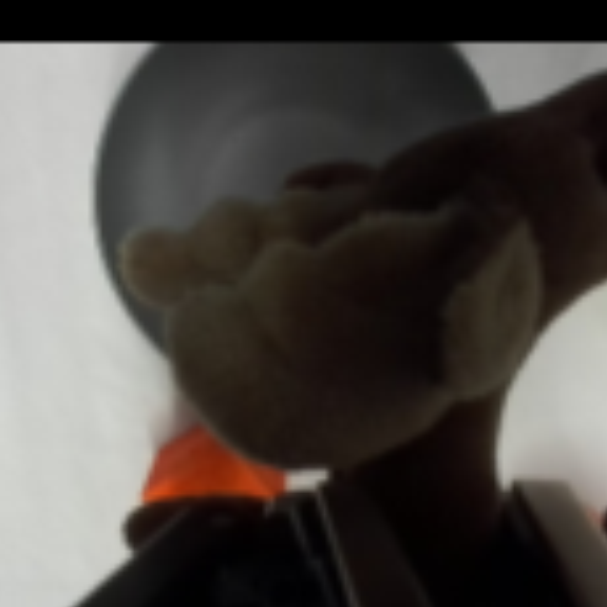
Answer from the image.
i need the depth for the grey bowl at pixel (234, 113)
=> 321 mm
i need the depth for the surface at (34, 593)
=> 372 mm
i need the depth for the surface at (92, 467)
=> 357 mm
